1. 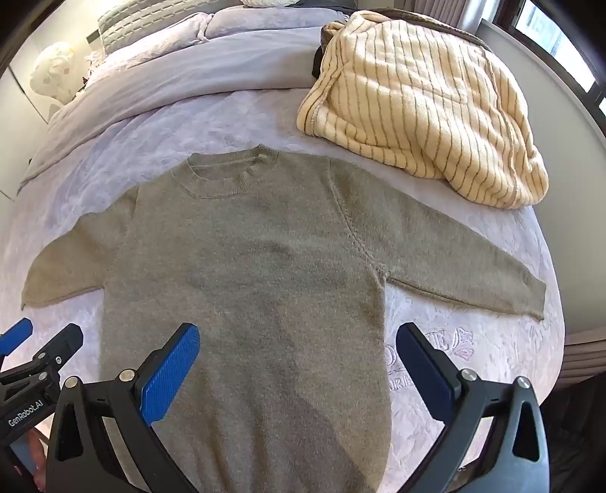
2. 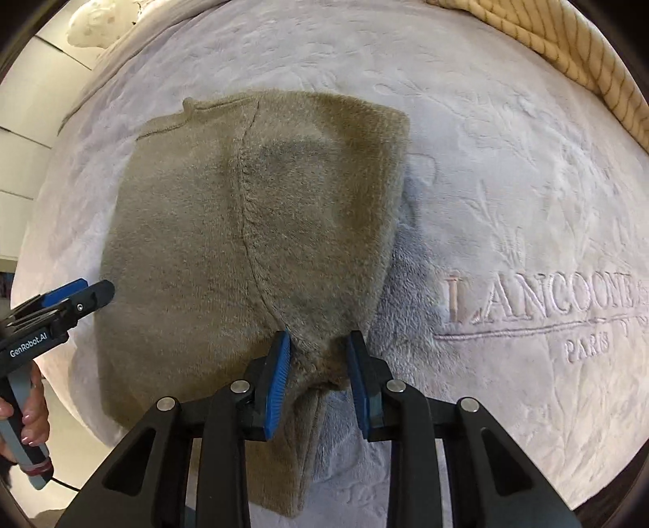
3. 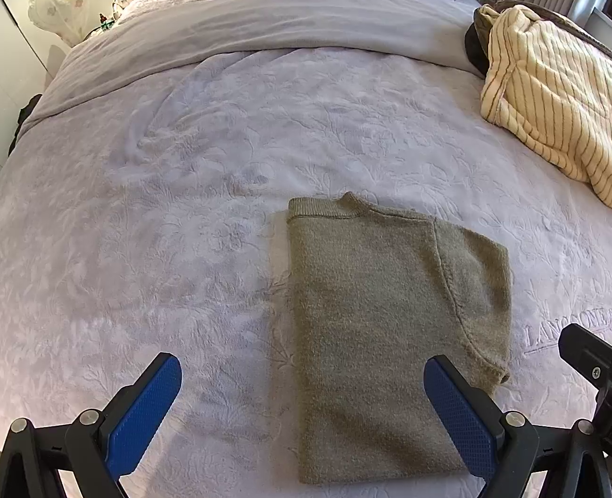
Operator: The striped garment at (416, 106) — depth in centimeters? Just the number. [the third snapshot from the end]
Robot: 25.6
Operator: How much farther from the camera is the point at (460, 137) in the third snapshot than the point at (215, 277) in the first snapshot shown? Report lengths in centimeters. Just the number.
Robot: 11.0
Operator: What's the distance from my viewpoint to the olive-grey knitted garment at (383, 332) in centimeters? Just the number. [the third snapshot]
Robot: 26.3
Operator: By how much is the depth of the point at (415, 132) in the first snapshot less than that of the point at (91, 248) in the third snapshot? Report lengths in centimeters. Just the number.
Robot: 5.2
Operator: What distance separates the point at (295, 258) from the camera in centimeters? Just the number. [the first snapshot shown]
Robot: 29.9
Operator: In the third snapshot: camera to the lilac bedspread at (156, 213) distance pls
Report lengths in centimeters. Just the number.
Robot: 35.0
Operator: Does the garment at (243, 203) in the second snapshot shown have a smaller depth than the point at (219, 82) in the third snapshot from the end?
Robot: yes
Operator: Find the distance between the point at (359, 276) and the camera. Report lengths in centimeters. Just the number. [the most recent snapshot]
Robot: 29.3
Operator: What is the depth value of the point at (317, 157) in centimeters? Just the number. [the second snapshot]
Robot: 13.0
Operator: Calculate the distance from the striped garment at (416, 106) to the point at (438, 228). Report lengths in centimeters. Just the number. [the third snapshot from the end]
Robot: 18.7
